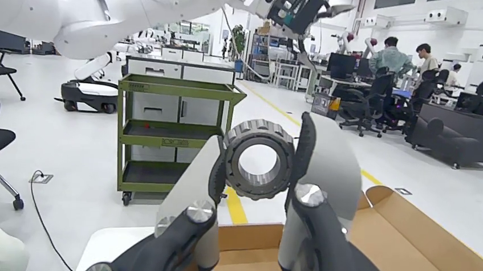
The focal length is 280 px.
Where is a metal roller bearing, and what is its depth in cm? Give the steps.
Pixel: (258, 132)
Edge pixels: (258, 119), (261, 198)
Apparent span = √((261 - 258)² + (198 - 119)²) = 79 px
Actual span ≈ 3.9 cm
Depth = focal length · actual span / apparent span = 280 · 3.9 / 79 = 13.8 cm
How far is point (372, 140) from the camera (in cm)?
342.1
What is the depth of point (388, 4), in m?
6.511
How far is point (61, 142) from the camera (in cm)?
228.8
